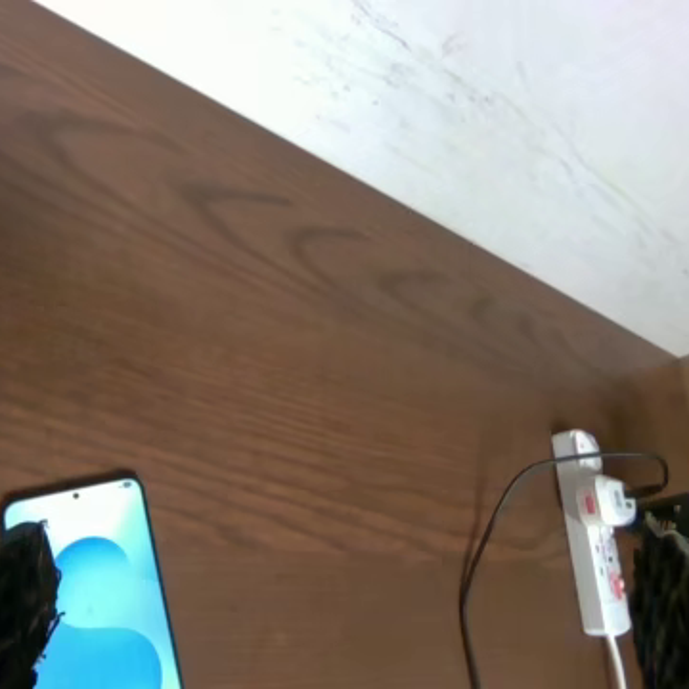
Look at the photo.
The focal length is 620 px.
What is the depth gap between the gripper fingertips and the phone, along the approach direction only? Round it. Say it as you would aloud.
=> Fourteen centimetres.
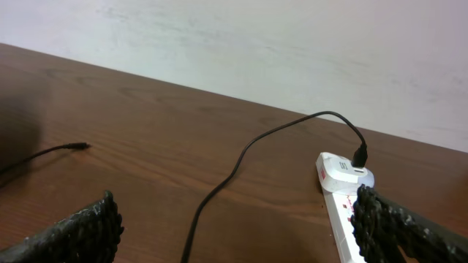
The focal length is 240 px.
What is the depth gap between the gripper fingertips and the white adapter at (x=341, y=178), along the approach direction only? Round it. Say it as you would aloud.
=> Nineteen centimetres.
